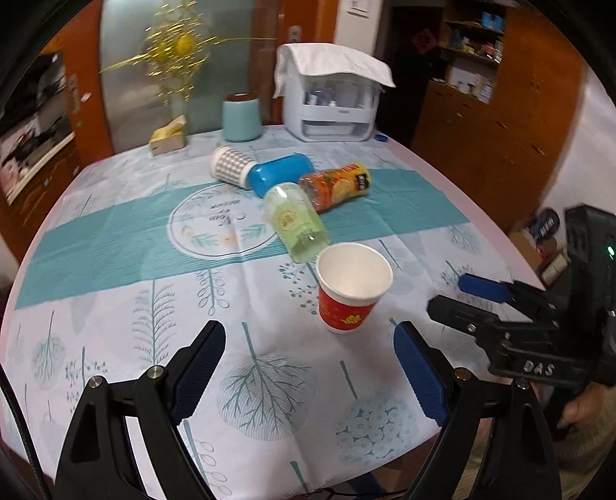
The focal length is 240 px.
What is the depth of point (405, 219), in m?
0.407
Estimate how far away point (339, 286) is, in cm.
20.5
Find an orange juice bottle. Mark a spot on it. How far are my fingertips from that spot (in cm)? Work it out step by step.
Where the fingertips would meet: pixel (306, 322), depth: about 13.1 cm
Orange juice bottle: pixel (337, 187), depth: about 36.1 cm
Ahead = object depth - fingertip depth = 36.1 - 13.1 = 23.0 cm
Right of the fingertips: about 4.9 cm
Down from the fingertips: about -15.2 cm
Straight-line distance = sqrt(ahead^2 + right^2 + down^2) = sqrt(23.0^2 + 4.9^2 + (-15.2)^2) = 28.0 cm
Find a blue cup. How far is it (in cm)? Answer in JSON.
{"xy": [279, 177], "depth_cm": 37.4}
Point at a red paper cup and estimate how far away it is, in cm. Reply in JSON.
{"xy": [349, 287], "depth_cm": 20.6}
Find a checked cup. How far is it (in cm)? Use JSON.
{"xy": [229, 167], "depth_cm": 38.4}
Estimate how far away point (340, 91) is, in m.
0.540
